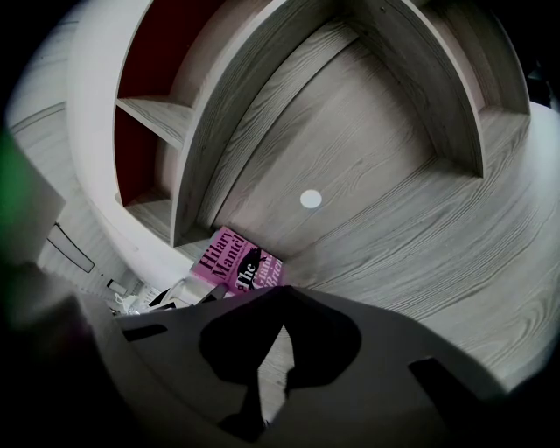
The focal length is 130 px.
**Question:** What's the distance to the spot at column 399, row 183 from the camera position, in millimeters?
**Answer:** The spot at column 399, row 183 sits about 233 mm away.

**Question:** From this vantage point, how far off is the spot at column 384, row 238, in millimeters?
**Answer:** The camera is 209 mm from the spot at column 384, row 238.

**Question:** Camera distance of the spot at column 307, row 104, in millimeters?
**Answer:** About 184 mm from the camera.

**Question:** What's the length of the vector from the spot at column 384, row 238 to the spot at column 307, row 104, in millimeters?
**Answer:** Looks like 275 mm.

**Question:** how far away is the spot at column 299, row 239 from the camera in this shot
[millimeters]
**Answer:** 390 mm from the camera.

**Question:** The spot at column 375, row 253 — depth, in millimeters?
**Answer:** Maybe 209 mm.

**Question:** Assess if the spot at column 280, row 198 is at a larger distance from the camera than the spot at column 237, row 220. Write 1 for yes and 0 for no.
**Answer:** 0

